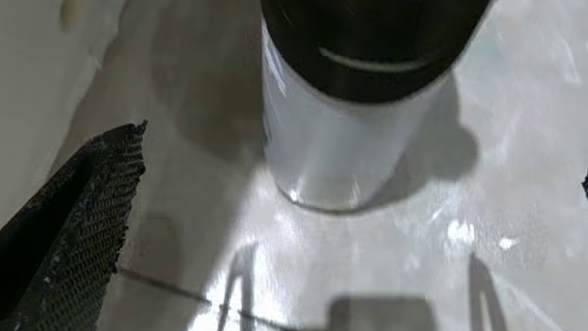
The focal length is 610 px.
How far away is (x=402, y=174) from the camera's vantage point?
0.270 m

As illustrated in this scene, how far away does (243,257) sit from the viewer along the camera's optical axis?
0.258 metres

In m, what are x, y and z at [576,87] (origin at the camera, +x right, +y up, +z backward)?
(0.132, 0.037, -0.285)

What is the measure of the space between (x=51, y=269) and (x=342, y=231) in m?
0.187

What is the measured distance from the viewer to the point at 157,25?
28.6cm

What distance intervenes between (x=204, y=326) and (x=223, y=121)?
89 millimetres

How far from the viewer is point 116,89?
27.7cm

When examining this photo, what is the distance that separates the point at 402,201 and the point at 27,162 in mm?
166

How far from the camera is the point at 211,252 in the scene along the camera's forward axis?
258 mm

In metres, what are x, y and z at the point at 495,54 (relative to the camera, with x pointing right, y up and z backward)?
(0.094, 0.052, -0.287)

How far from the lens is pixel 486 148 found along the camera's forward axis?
27.5cm

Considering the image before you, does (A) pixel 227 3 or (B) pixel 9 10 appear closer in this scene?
(B) pixel 9 10

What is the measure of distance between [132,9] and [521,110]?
18.6 cm

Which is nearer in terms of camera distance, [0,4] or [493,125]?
[0,4]

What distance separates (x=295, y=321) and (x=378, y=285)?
0.038 meters

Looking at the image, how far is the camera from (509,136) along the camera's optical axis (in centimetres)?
27.7

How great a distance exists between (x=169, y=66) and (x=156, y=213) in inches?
2.68

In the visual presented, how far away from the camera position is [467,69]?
284 mm

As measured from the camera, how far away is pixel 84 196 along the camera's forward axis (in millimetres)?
98

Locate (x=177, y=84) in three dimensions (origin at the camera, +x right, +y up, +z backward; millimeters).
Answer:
(-53, 36, -278)
